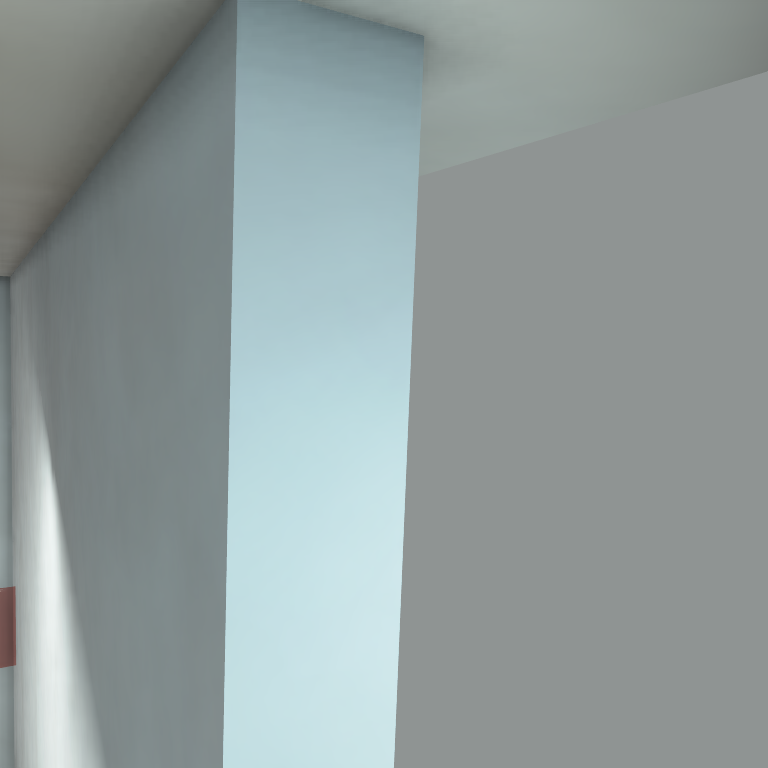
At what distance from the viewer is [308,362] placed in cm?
24.5

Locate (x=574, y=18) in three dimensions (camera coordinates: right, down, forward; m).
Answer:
(0.064, -0.124, 0.237)

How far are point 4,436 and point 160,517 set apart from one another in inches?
94.53

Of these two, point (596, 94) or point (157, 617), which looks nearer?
point (596, 94)

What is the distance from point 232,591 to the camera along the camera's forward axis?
240mm

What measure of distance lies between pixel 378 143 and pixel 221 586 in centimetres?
16.6

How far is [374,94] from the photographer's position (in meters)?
0.248

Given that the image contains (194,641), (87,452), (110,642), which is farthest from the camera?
(87,452)

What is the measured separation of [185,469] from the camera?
0.286 m

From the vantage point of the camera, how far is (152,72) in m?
0.306

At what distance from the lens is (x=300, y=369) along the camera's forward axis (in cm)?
24.4

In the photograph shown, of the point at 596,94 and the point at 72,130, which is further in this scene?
the point at 72,130

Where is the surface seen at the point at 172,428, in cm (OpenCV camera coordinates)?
(-9.2, 1.9, 30.6)

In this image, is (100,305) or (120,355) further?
(100,305)

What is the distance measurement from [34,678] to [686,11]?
146.6 centimetres

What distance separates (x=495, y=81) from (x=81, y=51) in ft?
0.563

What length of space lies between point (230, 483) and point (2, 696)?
280.8cm

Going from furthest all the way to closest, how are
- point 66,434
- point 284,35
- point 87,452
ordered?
1. point 66,434
2. point 87,452
3. point 284,35

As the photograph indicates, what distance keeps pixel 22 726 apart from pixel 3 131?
1.895m

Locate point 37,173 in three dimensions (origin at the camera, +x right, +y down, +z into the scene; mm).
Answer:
(-269, -164, 544)

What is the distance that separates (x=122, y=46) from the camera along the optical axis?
27.7 cm

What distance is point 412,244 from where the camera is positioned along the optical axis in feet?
0.858

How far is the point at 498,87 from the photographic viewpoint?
308mm
